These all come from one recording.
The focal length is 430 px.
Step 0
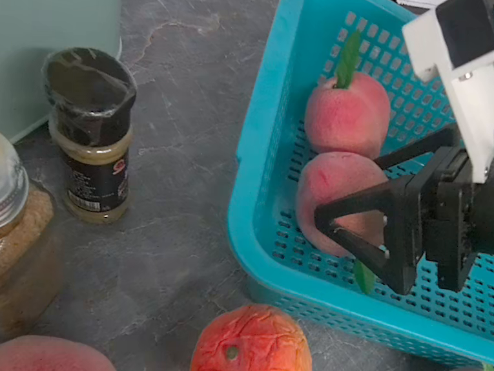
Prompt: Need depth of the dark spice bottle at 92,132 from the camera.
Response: Roughly 23.5 centimeters from the viewpoint.

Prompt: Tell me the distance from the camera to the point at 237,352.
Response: Roughly 22.8 centimeters.

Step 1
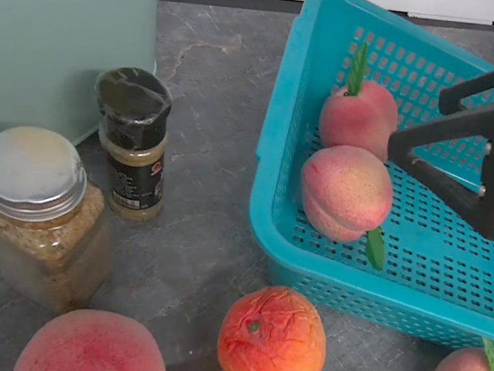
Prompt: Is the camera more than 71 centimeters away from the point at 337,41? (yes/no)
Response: No

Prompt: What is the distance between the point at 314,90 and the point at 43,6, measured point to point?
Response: Close to 23.6 centimeters.

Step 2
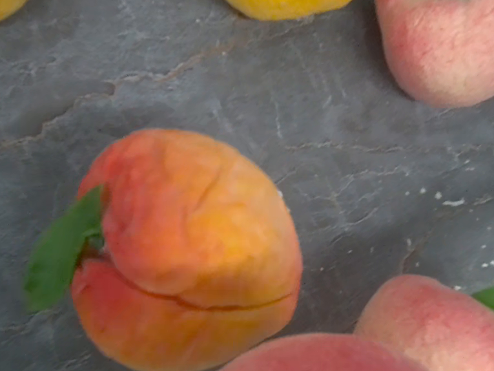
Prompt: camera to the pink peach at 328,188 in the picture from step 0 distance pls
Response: Somewhere near 29.2 centimeters.

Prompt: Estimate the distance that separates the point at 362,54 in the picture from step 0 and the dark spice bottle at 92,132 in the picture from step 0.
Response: It comes to 24.6 centimeters.

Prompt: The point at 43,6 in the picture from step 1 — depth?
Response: Around 26.9 centimeters.

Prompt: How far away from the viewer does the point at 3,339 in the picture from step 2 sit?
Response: I'd estimate 15.9 centimeters.

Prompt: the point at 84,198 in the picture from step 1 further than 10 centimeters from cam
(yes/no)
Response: Yes

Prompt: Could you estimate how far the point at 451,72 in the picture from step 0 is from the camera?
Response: Roughly 22.0 centimeters.

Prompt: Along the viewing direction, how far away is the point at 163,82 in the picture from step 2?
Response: Maybe 19.4 centimeters.

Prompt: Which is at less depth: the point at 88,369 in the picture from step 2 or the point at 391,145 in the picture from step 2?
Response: It's the point at 88,369 in the picture from step 2.

